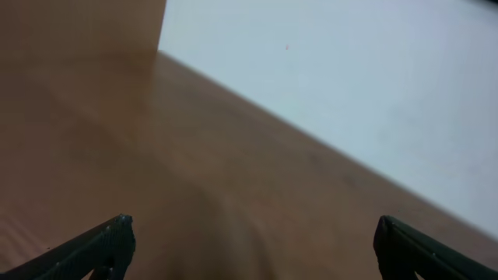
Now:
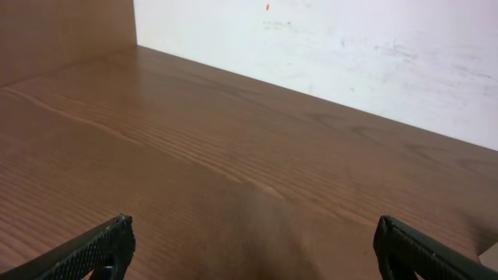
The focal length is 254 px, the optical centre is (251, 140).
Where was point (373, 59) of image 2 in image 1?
[376, 115]
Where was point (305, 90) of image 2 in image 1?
[308, 128]
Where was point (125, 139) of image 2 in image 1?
[131, 145]
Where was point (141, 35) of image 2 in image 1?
[163, 43]
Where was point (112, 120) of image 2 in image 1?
[122, 123]
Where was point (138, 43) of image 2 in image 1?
[159, 49]
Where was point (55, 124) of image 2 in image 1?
[67, 116]
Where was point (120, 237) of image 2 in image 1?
on the gripper
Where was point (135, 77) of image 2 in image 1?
[151, 83]
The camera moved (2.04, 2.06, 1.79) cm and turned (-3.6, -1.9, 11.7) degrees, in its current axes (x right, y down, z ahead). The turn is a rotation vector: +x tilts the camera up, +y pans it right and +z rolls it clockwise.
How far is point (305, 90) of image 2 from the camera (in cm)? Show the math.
Match in image 1: (308, 128)
Lens distortion: small
With the camera's turn undone = (308, 128) rotated by (3.6, 1.9, -11.7) degrees = (312, 100)
Disparity in y = 100 − 90 = 10 px
Pixels from centre = 100 − 140 = -40 px
Depth = (focal length × move down − pixels from centre × move ahead) / disparity = (254 × 2.06 − (-40) × 1.79) / 10 = (523.24 − (-71.6)) / 10 = 594.84 / 10 = 59.5 cm
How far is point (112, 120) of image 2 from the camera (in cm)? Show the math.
Match in image 1: (122, 123)
Lens distortion: small
With the camera's turn undone = (122, 123) rotated by (3.6, 1.9, -11.7) degrees = (130, 133)
Disparity in x = 130 − 112 = 18 px
Pixels from centre = 130 − 251 = -121 px
Depth = (focal length × move right − pixels from centre × move ahead) / disparity = (254 × 2.04 − (-121) × 1.79) / 18 = (518.16 − (-216.59)) / 18 = 734.75 / 18 = 40.8 cm
